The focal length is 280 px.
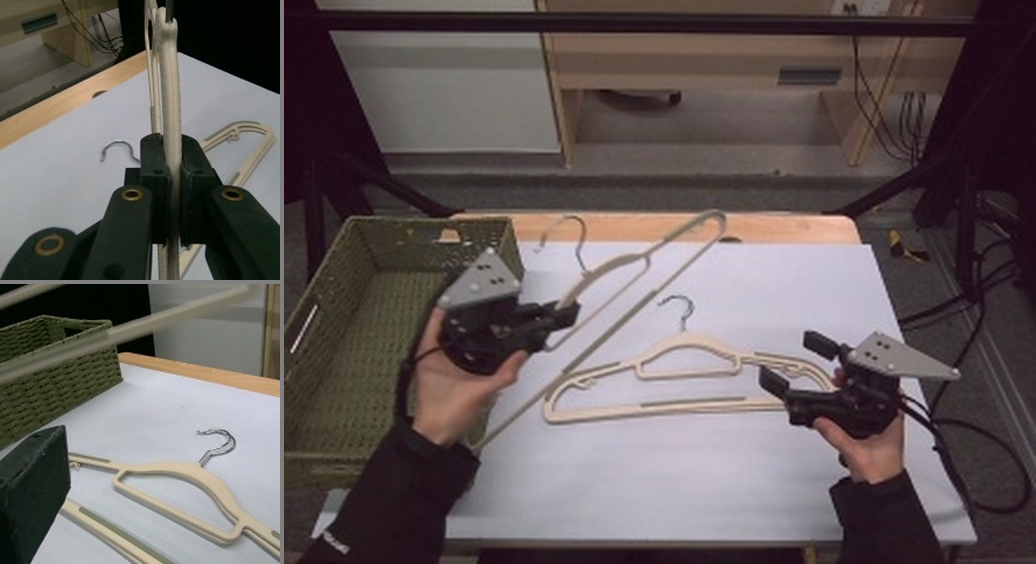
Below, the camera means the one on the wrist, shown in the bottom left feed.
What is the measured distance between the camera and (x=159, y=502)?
0.976 feet

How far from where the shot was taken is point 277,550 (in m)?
0.232

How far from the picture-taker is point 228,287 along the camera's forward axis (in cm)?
139.1

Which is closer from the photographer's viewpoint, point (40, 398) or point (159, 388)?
point (40, 398)

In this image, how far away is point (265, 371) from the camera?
1.506 metres

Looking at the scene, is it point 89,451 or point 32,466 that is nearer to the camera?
point 32,466

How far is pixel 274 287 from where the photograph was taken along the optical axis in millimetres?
1285

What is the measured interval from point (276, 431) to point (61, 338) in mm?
516

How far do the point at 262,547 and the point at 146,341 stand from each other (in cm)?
162.0

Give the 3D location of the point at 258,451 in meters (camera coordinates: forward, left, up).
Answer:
(0.339, -0.147, -0.034)

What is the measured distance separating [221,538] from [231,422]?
19.0 centimetres

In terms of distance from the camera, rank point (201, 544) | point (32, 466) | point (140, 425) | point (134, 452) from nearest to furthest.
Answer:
point (32, 466) → point (201, 544) → point (134, 452) → point (140, 425)

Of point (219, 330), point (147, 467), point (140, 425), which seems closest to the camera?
point (147, 467)

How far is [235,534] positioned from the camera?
0.248 metres

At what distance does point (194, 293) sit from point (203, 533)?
1.522 m

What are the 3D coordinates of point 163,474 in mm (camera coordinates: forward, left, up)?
(336, -28, -60)

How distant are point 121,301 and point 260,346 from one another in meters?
0.768

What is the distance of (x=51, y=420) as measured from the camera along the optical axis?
487 mm

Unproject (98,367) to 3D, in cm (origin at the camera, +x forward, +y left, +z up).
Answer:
(52.6, 7.6, 10.6)

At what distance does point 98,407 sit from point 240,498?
0.300m

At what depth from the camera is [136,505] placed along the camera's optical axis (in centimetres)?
30.5

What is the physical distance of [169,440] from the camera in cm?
38.9

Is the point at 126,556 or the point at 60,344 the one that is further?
the point at 60,344
